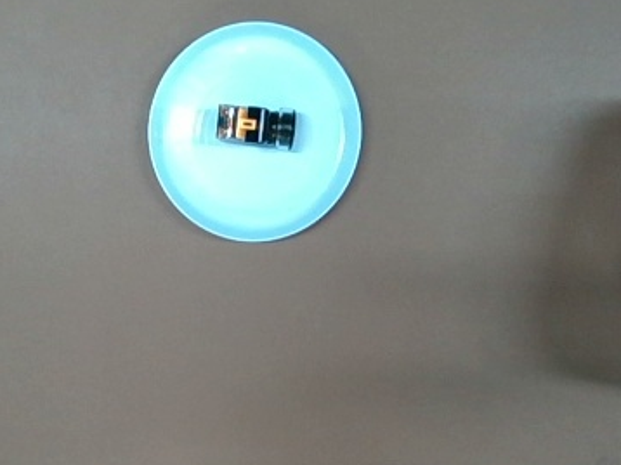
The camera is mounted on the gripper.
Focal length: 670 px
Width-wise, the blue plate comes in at 186 millimetres.
